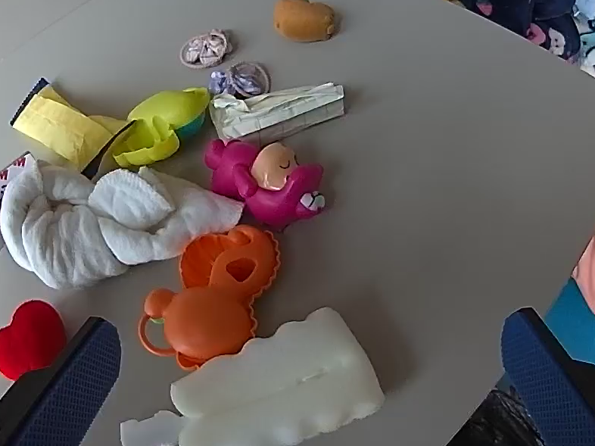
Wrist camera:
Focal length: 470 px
Input: Which of the orange toy near (227, 271) or the pink toy near (278, 188) leaves more empty space between itself and the top of the image?
Output: the orange toy
Input: In a y-up frame laid over the photo, is the y component of the offset vector from the pink toy near (278, 188) toward the orange toy near (227, 271) negative or positive?
Output: negative
